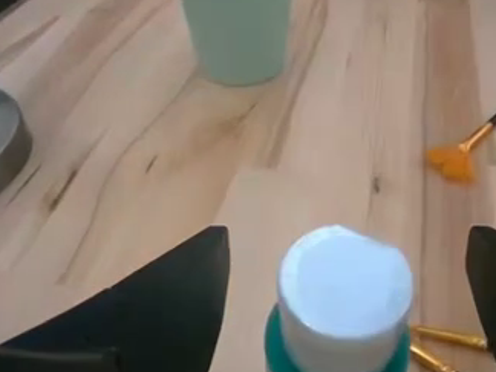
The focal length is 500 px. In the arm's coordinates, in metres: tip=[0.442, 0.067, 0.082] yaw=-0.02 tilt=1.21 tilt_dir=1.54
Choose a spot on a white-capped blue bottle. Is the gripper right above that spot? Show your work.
White-capped blue bottle: at (337, 319)
Where the gripper would land: (358, 247)
Offset right in the picture ≈ -0.005 m
Offset up in the picture ≈ -0.020 m
Picture right, in the arm's axes = (cos(yaw), sin(yaw)) = (cos(-0.02), sin(-0.02)) = (1.000, -0.020)
Picture up, in the arm's axes = (-sin(yaw), cos(yaw)) = (0.020, 1.000)
Move = offset right × picture right + offset up × picture up = -0.005 × (1.000, -0.020) + (-0.020) × (0.020, 1.000) = (-0.005, -0.020) m
Goal = tip + move = (0.442, 0.067) + (-0.005, -0.020) = (0.437, 0.047) m
Length of the move = √((-0.005)² + (-0.020)²) = 0.021 m
Lined up (within 0.02 m)? 0.021 ≥ 0.02, so no
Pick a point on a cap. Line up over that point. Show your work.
Cap: at (345, 273)
Where the gripper would land: (358, 247)
Offset right in the picture ≈ -0.003 m
Offset up in the picture ≈ -0.011 m
Picture right, in the arm's axes = (cos(yaw), sin(yaw)) = (cos(-0.02), sin(-0.02)) = (1.000, -0.020)
Picture up, in the arm's axes = (-sin(yaw), cos(yaw)) = (0.020, 1.000)
Move = offset right × picture right + offset up × picture up = -0.003 × (1.000, -0.020) + (-0.011) × (0.020, 1.000) = (-0.003, -0.011) m
Goal = tip + move = (0.442, 0.067) + (-0.003, -0.011) = (0.439, 0.056) m
Length of the move = √((-0.003)² + (-0.011)²) = 0.011 m
Already lined up (within 0.02 m)? 0.011 < 0.02, so yes
